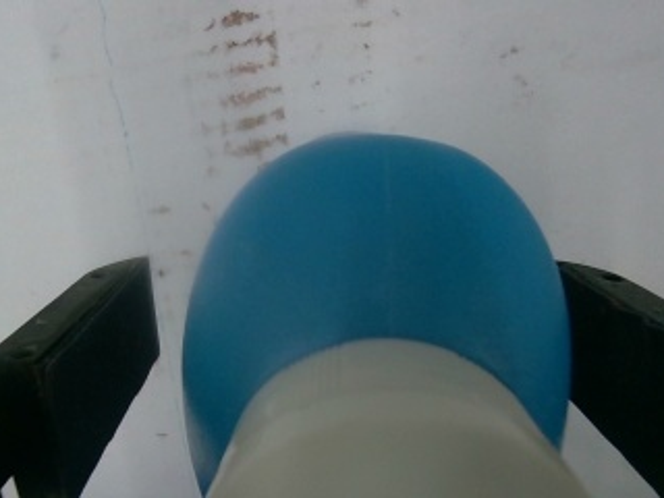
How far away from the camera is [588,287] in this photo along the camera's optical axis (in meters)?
0.09

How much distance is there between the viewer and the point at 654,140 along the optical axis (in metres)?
0.22

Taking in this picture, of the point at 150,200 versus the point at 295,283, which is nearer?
the point at 295,283

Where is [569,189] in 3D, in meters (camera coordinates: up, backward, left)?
(0.028, -0.223, -0.113)

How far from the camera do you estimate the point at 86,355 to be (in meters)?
0.07

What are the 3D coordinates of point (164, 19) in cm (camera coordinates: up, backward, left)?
(10.6, -20.3, 7.8)

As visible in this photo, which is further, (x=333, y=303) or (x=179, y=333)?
(x=179, y=333)

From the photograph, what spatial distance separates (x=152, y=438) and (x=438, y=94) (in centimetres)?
23.8

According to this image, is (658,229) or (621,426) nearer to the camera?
(621,426)

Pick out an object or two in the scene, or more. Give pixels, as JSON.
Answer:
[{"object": "bottle", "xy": [380, 270]}]

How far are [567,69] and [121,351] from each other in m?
0.22

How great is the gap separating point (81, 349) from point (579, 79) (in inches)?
9.01

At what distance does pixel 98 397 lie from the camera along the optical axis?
0.07 m

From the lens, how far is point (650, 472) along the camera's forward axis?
0.07 metres

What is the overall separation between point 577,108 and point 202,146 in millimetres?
177

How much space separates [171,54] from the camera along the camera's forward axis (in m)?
0.21

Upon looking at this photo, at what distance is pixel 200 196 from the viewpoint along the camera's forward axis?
8.64 inches

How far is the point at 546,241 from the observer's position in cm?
22.7
